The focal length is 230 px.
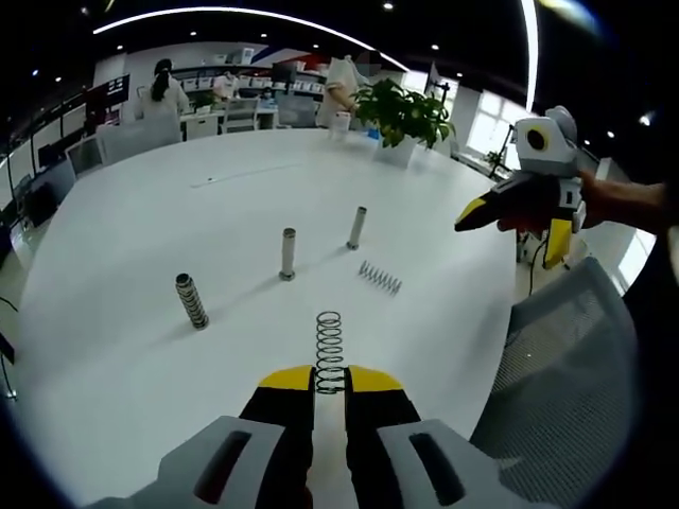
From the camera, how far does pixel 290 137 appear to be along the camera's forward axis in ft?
2.855

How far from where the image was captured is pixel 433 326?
0.731 feet

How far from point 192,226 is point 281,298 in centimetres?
19.0

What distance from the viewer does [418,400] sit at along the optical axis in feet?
0.516

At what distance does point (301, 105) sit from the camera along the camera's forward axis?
2163 mm

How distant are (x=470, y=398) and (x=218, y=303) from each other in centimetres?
26.5

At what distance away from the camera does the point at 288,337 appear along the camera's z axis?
0.612 feet

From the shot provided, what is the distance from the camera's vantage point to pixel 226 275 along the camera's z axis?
0.226m

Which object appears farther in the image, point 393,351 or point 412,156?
point 412,156

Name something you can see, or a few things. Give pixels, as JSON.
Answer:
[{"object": "spring", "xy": [330, 344]}]

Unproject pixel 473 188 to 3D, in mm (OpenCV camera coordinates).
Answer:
(629, -344, 834)

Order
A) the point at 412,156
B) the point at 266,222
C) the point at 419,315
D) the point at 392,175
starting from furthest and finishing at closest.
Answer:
the point at 412,156 > the point at 392,175 > the point at 266,222 > the point at 419,315

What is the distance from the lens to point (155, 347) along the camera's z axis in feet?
0.470

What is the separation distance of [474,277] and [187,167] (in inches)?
27.51

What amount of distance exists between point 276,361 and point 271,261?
0.404 feet

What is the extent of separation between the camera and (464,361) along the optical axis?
0.192 meters

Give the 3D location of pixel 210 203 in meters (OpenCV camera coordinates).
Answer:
(-0.214, -0.105, 0.335)

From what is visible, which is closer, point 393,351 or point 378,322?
point 393,351
